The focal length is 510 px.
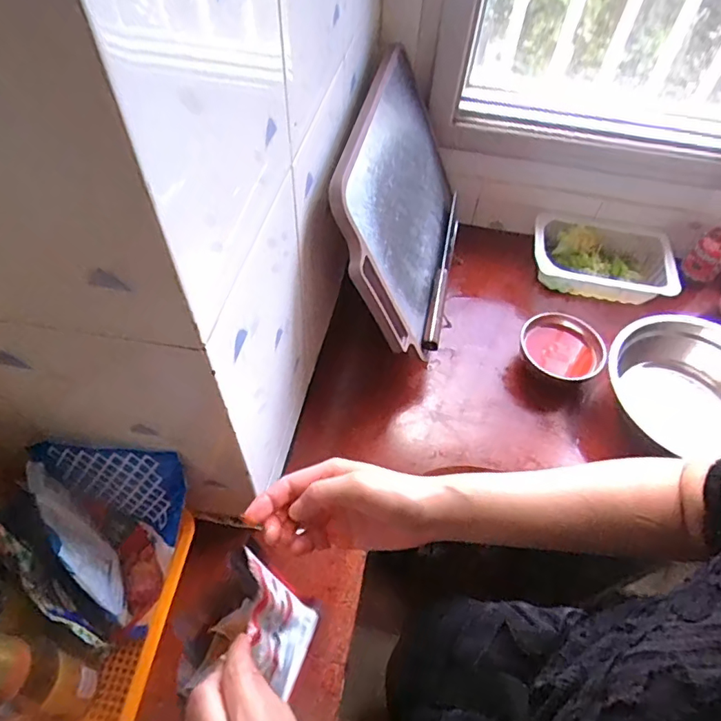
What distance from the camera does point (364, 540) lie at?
15.35 inches

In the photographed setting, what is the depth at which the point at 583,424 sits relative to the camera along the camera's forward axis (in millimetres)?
689

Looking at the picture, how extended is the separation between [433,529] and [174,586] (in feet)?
0.917

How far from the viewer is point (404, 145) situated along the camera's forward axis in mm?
676

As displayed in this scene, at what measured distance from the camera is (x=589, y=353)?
73.8 cm

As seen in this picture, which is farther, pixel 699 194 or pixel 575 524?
pixel 699 194

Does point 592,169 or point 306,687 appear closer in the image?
point 306,687

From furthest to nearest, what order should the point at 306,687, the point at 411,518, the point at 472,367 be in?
the point at 472,367 > the point at 306,687 > the point at 411,518

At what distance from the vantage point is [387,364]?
718 mm

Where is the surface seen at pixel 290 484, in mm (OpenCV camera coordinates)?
(-53, 93, 386)

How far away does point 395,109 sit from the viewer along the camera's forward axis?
2.136 feet

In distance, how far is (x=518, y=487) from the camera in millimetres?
394

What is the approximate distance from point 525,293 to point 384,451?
39.0cm

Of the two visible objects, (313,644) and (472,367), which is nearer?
(313,644)

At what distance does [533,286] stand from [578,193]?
0.164 metres

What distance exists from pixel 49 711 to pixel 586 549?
0.463m

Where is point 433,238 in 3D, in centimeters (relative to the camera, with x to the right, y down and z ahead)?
(10.7, -17.8, 75.2)

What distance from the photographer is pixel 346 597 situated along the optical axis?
1.865ft

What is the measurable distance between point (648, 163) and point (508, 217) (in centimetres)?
22.3

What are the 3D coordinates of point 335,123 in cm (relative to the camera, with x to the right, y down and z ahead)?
(-2.7, -25.3, 54.8)

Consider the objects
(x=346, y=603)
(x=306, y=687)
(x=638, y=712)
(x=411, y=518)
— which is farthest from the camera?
(x=346, y=603)

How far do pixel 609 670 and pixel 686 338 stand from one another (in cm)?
59.9

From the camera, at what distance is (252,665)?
1.158ft
